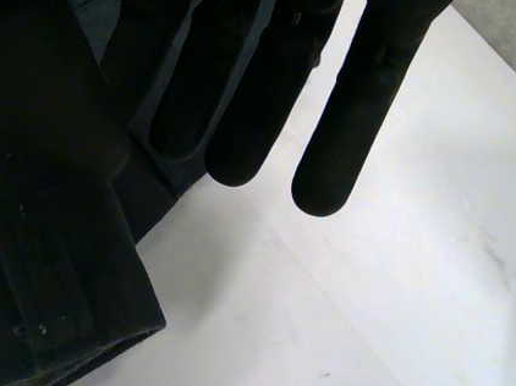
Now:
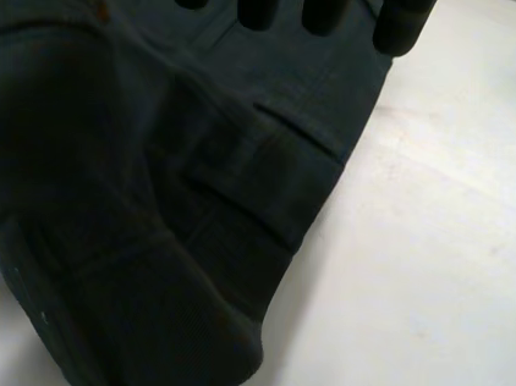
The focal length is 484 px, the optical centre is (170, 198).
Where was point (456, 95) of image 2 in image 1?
hidden
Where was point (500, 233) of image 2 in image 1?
[275, 301]
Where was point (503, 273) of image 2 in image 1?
[240, 344]
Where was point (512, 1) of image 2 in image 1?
[510, 69]
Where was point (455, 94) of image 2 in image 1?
hidden
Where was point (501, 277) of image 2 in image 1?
[234, 349]
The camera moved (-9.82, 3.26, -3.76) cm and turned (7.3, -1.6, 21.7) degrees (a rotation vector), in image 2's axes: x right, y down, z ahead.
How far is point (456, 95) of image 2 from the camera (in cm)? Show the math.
Same point in image 1: hidden, so can't triangulate
Estimated depth ≈ 34.6 cm
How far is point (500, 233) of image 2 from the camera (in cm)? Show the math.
Same point in image 1: (275, 301)
Lens distortion: small
Corrected for the turn = (275, 301) rotated by (-7.3, 1.6, -21.7) degrees = (336, 316)
Shift in x = 336 − 500 = -164 px
Pixels from centre = 336 − 170 = 166 px
Depth = (focal length × move right − pixels from centre × move ahead) / shift = (484 × (-9.82) − 166 × (-3.76)) / (-164) = (-4752.88 − (-624.16)) / (-164) = -4128.72 / (-164) = 25.2 cm
